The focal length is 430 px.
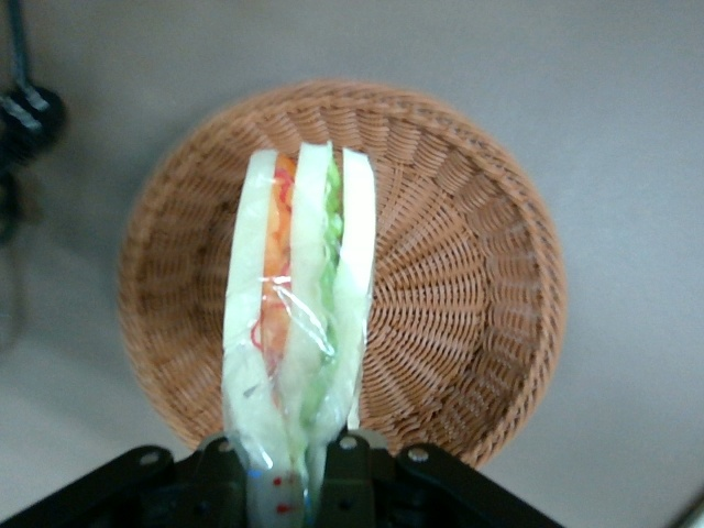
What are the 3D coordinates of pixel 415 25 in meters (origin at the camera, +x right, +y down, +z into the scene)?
(0.041, -0.165, 0.287)

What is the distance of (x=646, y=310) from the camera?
326 millimetres

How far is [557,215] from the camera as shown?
31.2 centimetres

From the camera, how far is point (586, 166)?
0.994 feet

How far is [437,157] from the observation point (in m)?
0.274

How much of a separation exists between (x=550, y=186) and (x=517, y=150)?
0.036 meters

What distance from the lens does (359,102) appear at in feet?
0.816

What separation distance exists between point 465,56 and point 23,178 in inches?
13.23

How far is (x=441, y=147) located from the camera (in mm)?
263

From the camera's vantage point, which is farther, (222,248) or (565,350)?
(565,350)

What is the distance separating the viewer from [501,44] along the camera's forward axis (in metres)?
0.287

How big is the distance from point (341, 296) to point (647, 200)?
0.287m

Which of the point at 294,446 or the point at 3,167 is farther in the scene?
the point at 3,167

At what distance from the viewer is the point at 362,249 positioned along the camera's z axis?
134 millimetres

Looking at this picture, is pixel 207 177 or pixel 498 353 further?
pixel 498 353

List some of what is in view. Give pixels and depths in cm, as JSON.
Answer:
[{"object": "basket", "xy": [461, 275], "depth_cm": 31.3}]

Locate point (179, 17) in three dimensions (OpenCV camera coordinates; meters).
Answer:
(-0.120, -0.173, 0.291)

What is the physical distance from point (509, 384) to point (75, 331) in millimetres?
344
